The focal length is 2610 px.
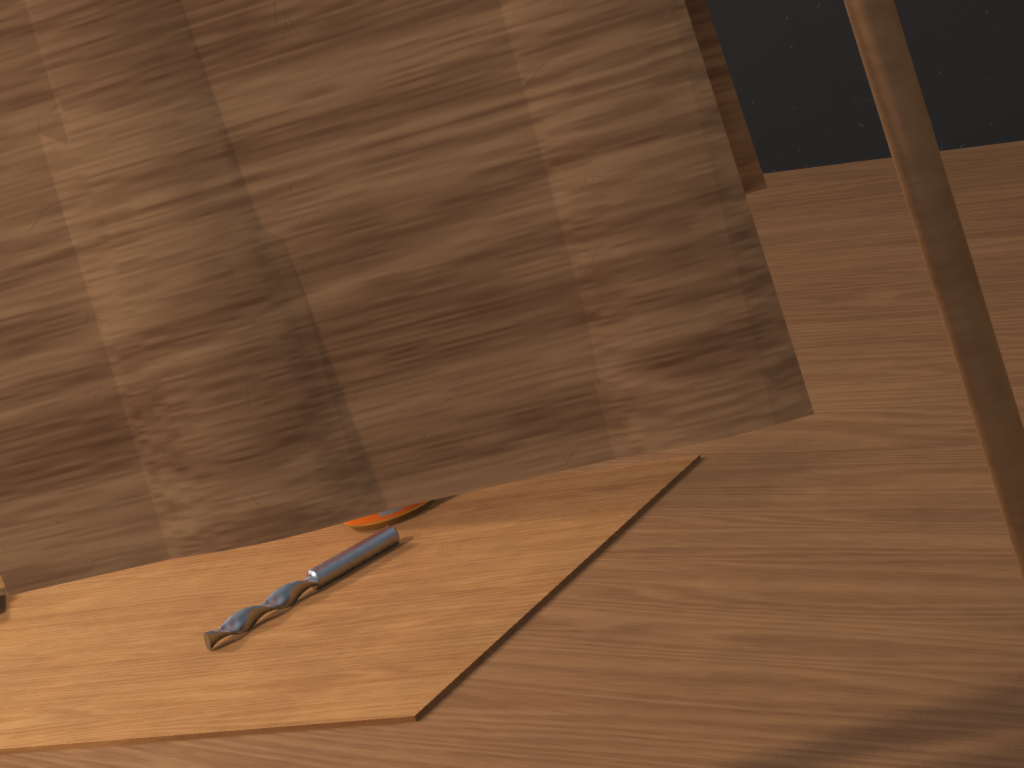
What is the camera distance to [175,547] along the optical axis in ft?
2.729

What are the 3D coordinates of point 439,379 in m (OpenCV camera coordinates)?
(-0.022, -0.001, 0.784)

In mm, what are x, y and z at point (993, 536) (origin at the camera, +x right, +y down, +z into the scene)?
(187, 59, 1014)

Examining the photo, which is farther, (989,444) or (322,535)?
(322,535)

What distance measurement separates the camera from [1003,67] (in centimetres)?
163.2

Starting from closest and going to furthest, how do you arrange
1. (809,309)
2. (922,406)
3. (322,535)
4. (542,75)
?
(542,75), (922,406), (322,535), (809,309)

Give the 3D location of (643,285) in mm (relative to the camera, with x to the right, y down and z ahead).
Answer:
(38, -28, 752)

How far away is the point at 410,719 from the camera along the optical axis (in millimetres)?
1035

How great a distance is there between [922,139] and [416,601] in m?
0.500

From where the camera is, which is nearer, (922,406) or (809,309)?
(922,406)

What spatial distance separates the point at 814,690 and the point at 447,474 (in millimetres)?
204

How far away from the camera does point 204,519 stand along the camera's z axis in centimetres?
82.2

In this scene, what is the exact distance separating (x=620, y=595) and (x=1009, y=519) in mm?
357

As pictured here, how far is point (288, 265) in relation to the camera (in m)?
0.787

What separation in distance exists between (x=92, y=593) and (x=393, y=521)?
179 millimetres

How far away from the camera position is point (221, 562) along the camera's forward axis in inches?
52.58

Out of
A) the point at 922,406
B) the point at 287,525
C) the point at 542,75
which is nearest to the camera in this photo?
the point at 542,75

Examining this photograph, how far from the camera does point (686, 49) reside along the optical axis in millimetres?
728

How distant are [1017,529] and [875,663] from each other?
191 millimetres

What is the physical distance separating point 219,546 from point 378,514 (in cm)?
46.9

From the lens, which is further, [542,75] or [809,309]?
[809,309]

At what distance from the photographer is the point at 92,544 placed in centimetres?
84.2

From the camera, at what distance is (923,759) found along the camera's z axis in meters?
0.847
